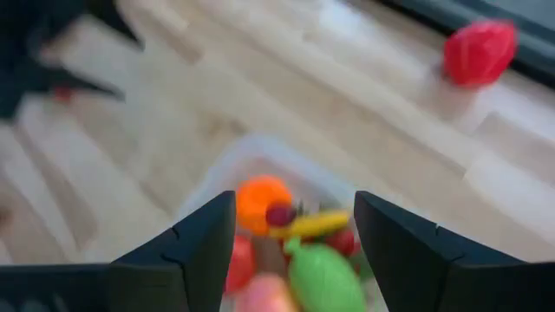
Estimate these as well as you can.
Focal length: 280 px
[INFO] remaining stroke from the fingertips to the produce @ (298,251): 3 inches
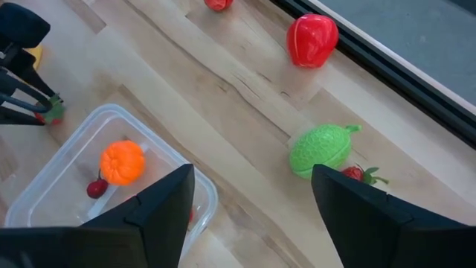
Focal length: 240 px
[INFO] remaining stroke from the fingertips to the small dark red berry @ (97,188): 6 inches
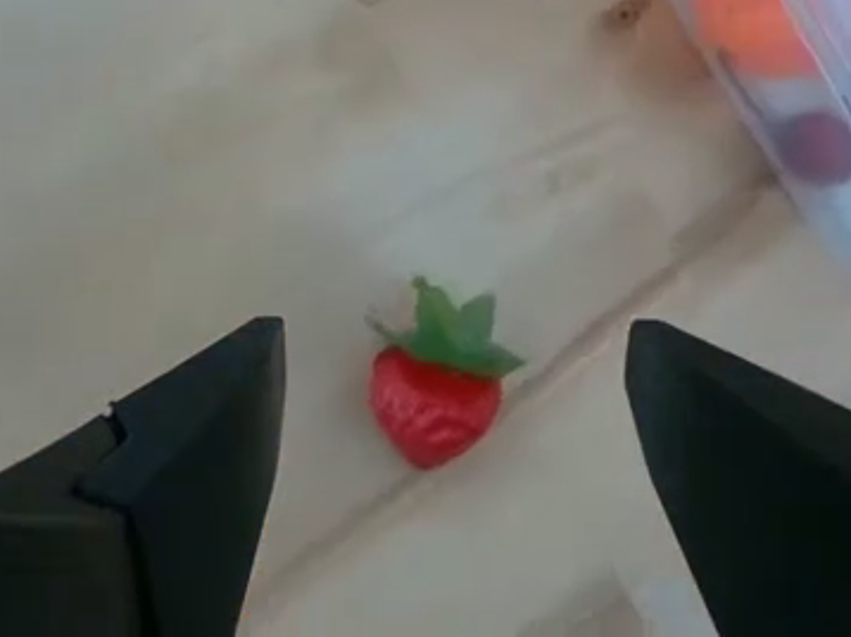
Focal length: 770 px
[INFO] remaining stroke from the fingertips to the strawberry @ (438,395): 2 inches
